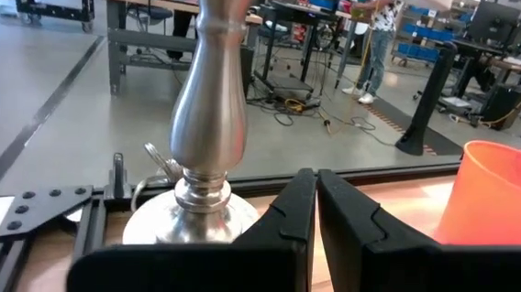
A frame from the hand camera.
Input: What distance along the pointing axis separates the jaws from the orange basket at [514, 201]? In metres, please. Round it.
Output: 0.17 metres forward.
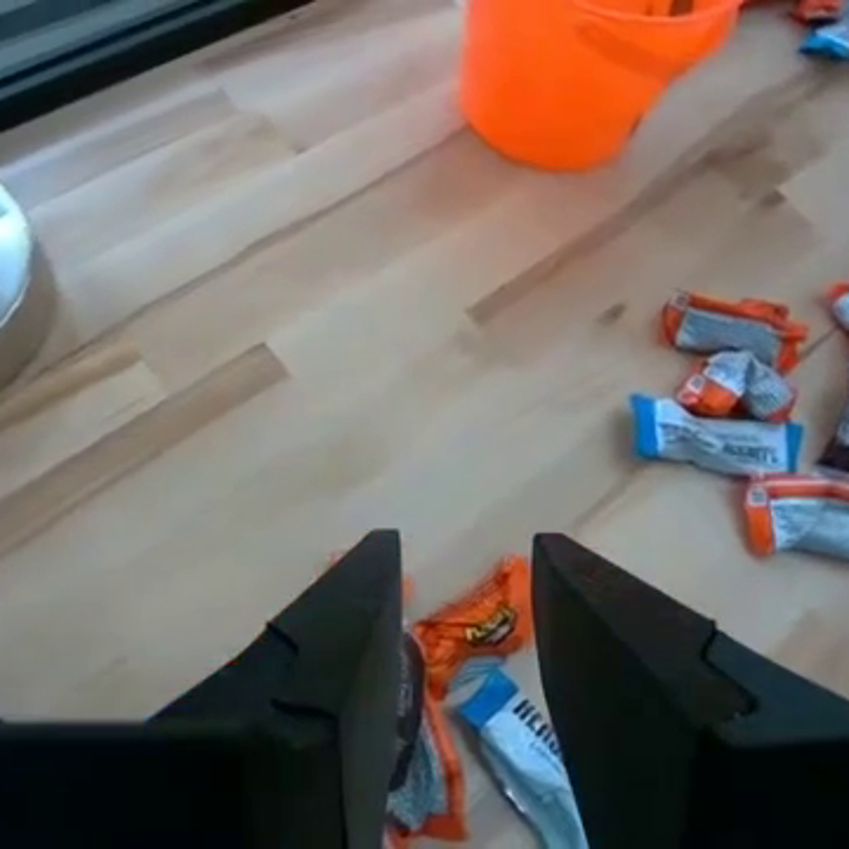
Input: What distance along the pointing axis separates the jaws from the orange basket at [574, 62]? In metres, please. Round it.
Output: 0.31 metres forward.
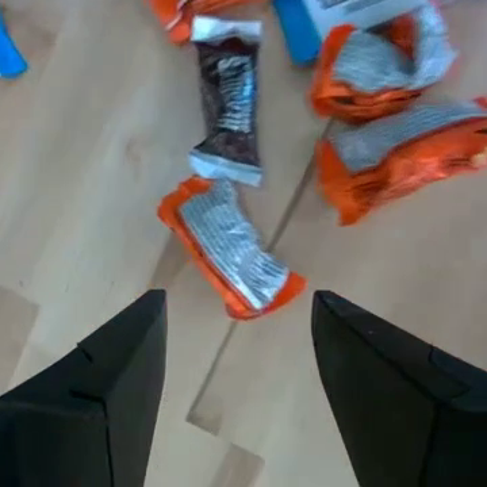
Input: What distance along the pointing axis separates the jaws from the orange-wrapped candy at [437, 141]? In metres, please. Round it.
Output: 0.08 metres forward.
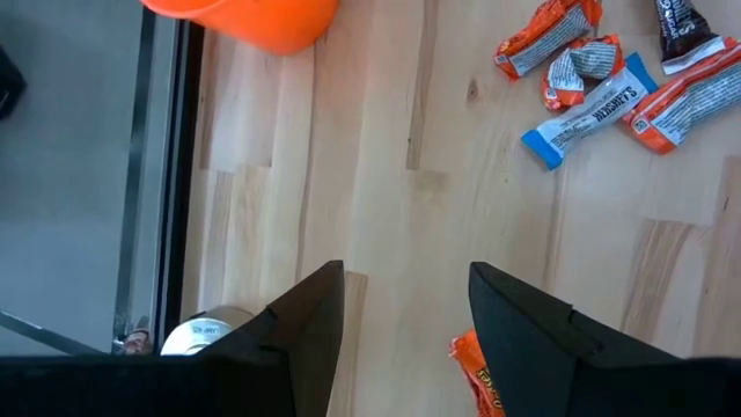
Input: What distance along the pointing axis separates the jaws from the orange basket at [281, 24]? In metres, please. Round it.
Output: 0.23 metres forward.
